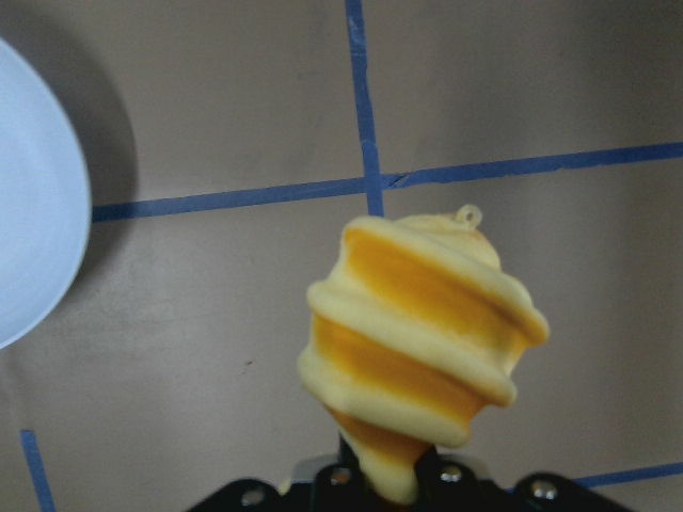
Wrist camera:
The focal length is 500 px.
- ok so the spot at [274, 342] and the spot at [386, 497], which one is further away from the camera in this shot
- the spot at [274, 342]
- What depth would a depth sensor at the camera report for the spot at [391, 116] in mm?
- 304mm
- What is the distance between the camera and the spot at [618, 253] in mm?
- 334mm
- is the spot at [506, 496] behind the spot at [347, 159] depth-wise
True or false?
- false
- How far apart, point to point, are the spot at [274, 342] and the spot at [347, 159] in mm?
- 129mm
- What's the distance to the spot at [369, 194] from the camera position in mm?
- 313mm
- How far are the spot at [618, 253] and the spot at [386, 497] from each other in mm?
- 283mm
